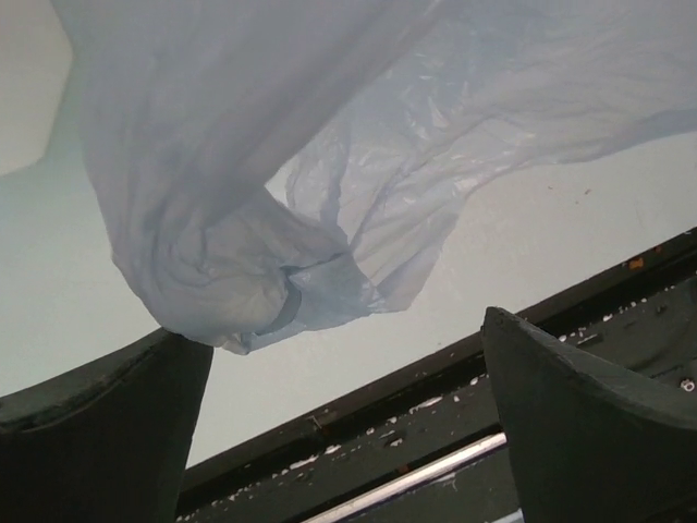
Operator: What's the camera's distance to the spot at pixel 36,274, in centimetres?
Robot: It's about 28.7 cm away.
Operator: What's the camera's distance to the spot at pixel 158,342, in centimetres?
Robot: It's about 11.2 cm away.
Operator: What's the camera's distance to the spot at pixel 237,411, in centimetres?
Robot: It's about 32.1 cm away.
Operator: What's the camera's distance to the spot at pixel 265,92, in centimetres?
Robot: It's about 25.7 cm away.
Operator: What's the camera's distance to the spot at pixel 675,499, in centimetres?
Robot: It's about 6.1 cm away.
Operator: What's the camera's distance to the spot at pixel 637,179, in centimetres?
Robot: It's about 29.3 cm away.
